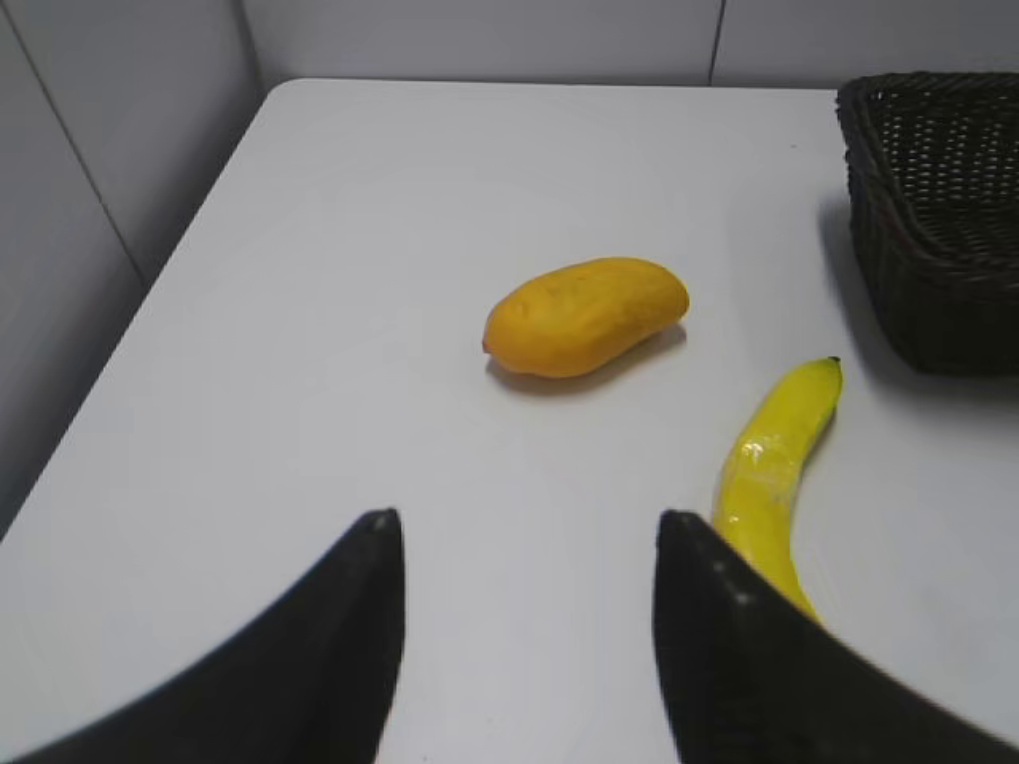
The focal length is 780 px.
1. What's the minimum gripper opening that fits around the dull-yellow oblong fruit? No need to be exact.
roughly 5 cm
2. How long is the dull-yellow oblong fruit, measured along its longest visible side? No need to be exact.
roughly 10 cm
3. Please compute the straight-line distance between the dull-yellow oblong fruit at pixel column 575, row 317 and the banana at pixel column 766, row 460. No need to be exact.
roughly 11 cm
